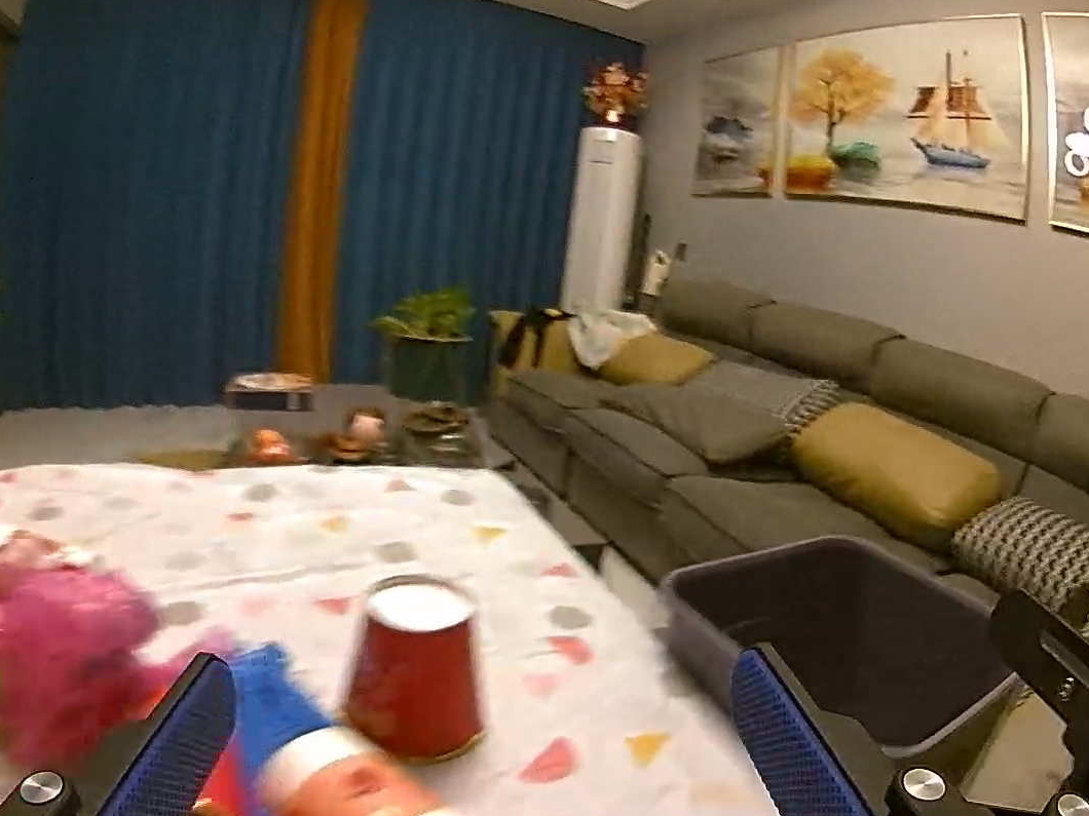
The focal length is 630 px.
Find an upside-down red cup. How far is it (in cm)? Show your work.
Position in the image: (417, 670)
Edges: (349, 675), (478, 664)
Span in pixels = √((478 − 349)² + (675 − 664)²) = 129 px
Actual span ≈ 6.3 cm
Depth = focal length × actual span / span in pixels = 630 × 6.3 / 129 = 30.8 cm
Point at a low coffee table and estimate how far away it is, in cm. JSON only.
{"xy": [338, 439], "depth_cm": 140.3}
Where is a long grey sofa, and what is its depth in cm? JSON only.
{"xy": [765, 517], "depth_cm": 142.0}
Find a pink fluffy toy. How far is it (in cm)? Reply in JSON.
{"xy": [66, 645], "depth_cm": 19.8}
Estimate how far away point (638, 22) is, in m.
2.780
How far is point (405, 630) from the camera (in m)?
0.276
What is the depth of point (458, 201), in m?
3.172
